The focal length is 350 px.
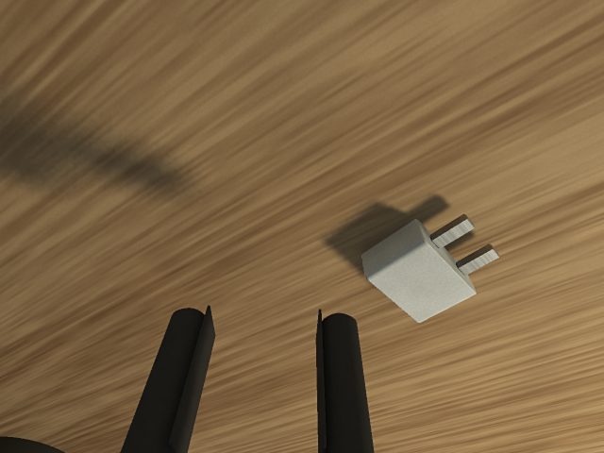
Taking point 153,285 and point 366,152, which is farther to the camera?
point 153,285

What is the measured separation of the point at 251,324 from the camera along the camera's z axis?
20.8 centimetres

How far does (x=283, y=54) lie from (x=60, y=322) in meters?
0.202

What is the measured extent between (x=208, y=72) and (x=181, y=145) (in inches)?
1.26

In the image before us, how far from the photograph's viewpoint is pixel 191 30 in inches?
4.72

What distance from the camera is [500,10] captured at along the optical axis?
0.373 feet

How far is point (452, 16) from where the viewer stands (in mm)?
115

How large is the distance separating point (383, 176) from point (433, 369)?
14.8cm

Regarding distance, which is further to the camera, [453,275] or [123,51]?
[453,275]

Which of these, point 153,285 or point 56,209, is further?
point 153,285

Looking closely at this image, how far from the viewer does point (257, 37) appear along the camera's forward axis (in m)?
0.120

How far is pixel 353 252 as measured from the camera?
174mm

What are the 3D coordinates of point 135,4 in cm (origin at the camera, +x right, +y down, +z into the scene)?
(-5.4, -7.3, 11.6)

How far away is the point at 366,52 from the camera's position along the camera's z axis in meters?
0.122

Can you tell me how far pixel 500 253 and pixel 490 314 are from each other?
0.045 meters

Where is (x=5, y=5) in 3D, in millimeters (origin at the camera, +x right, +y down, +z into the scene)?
(-98, -73, 117)

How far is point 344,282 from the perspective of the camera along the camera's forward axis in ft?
0.611
